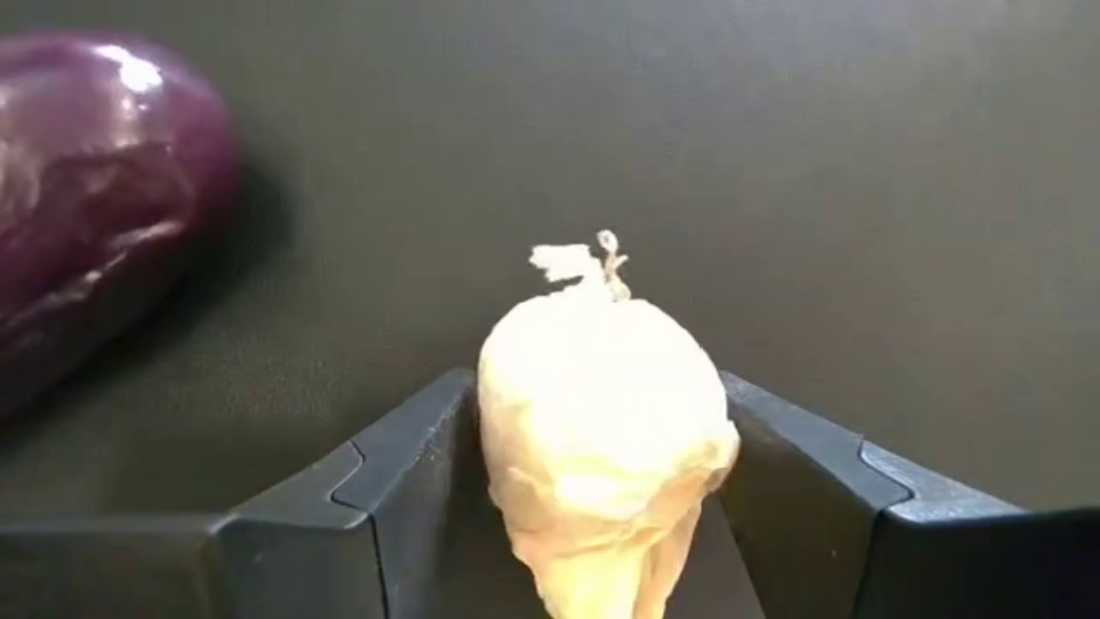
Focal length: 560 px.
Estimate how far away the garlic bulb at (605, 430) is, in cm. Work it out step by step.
Physical span: about 4.0 cm
Opposite edges: (484, 458), (725, 403)
Span in the image = sqrt((725 - 484)^2 + (458 - 403)^2) = 247 px
Depth = focal length * physical span / span in the image = 560 * 4.0 / 247 = 9.1 cm
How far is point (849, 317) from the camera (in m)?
0.125
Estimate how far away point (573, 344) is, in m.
0.091
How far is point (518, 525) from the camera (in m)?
0.089
